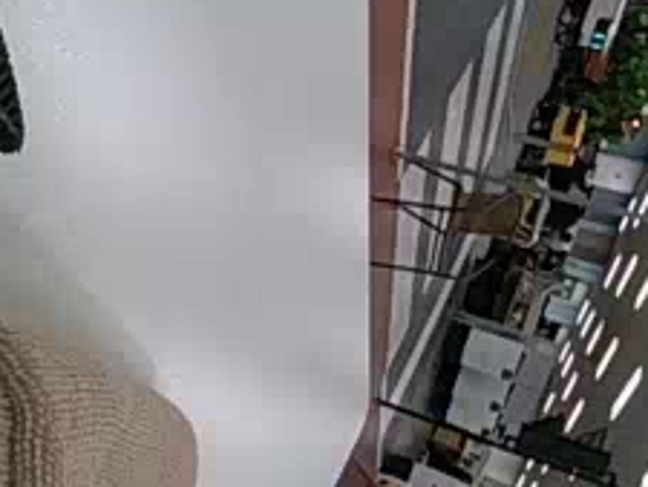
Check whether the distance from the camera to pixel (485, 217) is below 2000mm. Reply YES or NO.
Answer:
NO
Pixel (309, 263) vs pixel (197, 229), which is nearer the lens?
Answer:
pixel (197, 229)
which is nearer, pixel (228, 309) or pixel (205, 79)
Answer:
pixel (205, 79)
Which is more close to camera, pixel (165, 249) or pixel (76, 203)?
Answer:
pixel (76, 203)
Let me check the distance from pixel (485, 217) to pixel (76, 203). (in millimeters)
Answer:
3448
